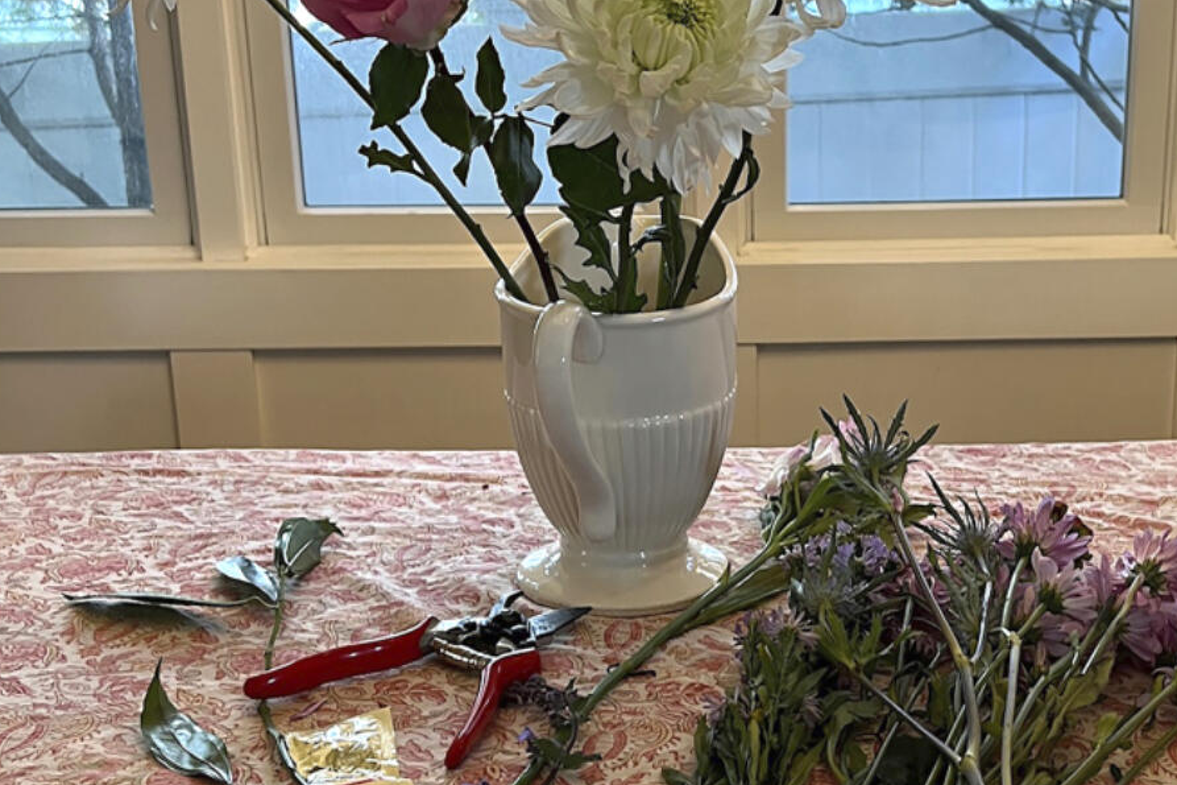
**Question:** How far is the thin flower stalk at (401, 140) from me, looking through this camera? Roughly is fine. Spell it out.
**Answer:** one hundred thirty-three centimetres

**Question:** What's the straight distance from the white ceramic pitcher at (621, 432) over to the pruning shears at (447, 644)? Roughly is fine. Spell it out.
**Answer:** fifteen centimetres

**Question:** Work out which of pixel (348, 418) and the pruning shears is closer to the camera.
**Answer:** the pruning shears

**Question:** depth check: the white ceramic pitcher vs pixel (1106, 7), which is farther
**Answer:** pixel (1106, 7)

**Question:** Where along the depth axis is pixel (625, 652), counting from the camera? Roughly is fine. Spell it out.
**Answer:** one hundred thirty-five centimetres

